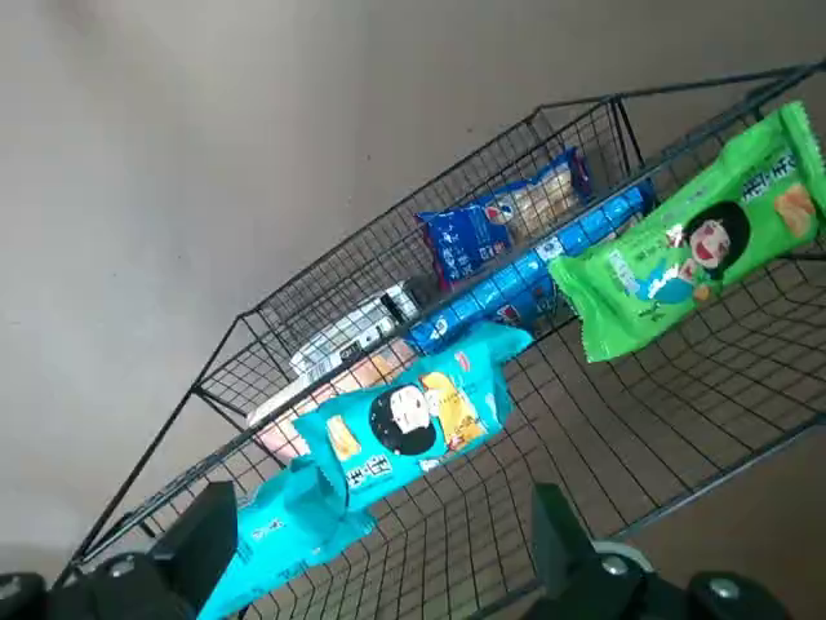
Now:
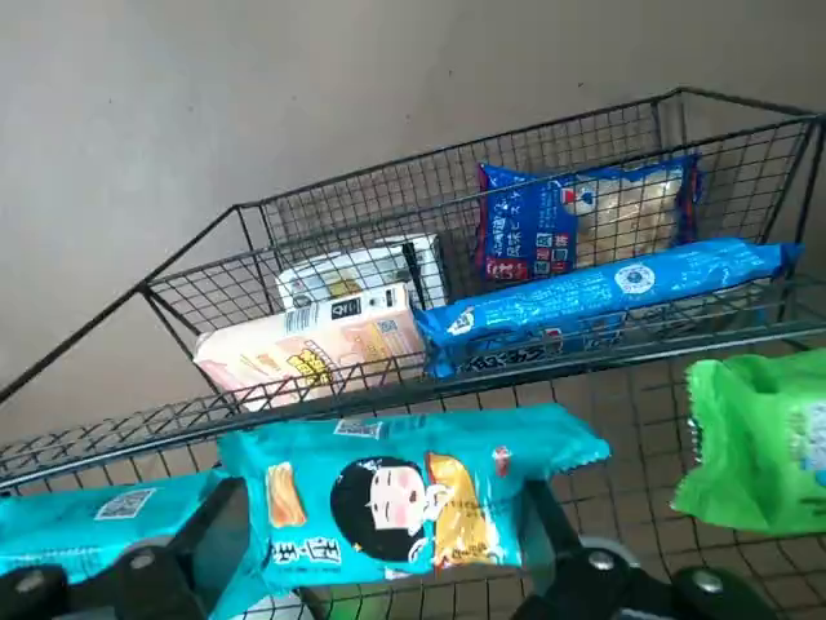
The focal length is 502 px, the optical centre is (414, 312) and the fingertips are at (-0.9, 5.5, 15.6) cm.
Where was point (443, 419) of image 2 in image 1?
[423, 358]
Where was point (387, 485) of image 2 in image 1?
[400, 402]
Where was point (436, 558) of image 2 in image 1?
[447, 439]
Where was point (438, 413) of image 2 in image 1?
[420, 355]
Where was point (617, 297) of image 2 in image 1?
[542, 265]
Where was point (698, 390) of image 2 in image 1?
[559, 276]
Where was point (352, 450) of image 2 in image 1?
[374, 391]
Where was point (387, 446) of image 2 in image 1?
[394, 381]
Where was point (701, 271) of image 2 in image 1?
[591, 224]
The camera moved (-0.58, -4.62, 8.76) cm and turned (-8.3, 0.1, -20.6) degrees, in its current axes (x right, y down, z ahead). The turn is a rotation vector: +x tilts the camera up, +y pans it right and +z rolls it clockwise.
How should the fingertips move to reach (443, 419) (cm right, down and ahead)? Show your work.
Match in image 1: (423, 358)
Lens distortion: small
Without the rotation = (423, 358) rotated by (8.3, -0.1, 20.6) degrees = (418, 287)
Parallax in y = 287 - 419 = -132 px
Pixels from centre = 287 - 312 = -25 px
Depth = (focal length · move down - pixels from centre · move ahead) / parallax = (502 · (-4.62) - (-25) · 8.76) / (-132) = (-2319.24 - (-219)) / (-132) = -2100.24 / (-132) = 15.9 cm
Right of the camera = (x - centre x) · depth / focal length = (443 - 414) · 15.9 / 502 = 0.9 cm
Down from the camera = (y - centre y) · depth / focal length = (419 - 312) · 15.9 / 502 = 3.4 cm
From the fingertips = (right, down, depth) - fingertips = (0.9, 3.4, 15.9) - (-0.9, 5.5, 15.6) = (1.8, -2.1, 0.3) cm
Between the fingers? no
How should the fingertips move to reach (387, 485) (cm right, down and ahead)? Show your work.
Match in image 1: (400, 402)
Lens distortion: small
Without the rotation = (400, 402) rotated by (8.3, -0.1, 20.6) degrees = (382, 319)
Parallax in y = 319 - 485 = -166 px
Pixels from centre = 319 - 312 = 7 px
Depth = (focal length · move down - pixels from centre · move ahead) / parallax = (502 · (-4.62) - 7 · 8.76) / (-166) = (-2319.24 - 61.32) / (-166) = -2380.56 / (-166) = 14.3 cm
Right of the camera = (x - centre x) · depth / focal length = (387 - 414) · 14.3 / 502 = -0.8 cm
Down from the camera = (y - centre y) · depth / focal length = (485 - 312) · 14.3 / 502 = 4.9 cm
From the fingertips = (right, down, depth) - fingertips = (-0.8, 4.9, 14.3) - (-0.9, 5.5, 15.6) = (0.1, -0.6, -1.3) cm
Between the fingers? yes
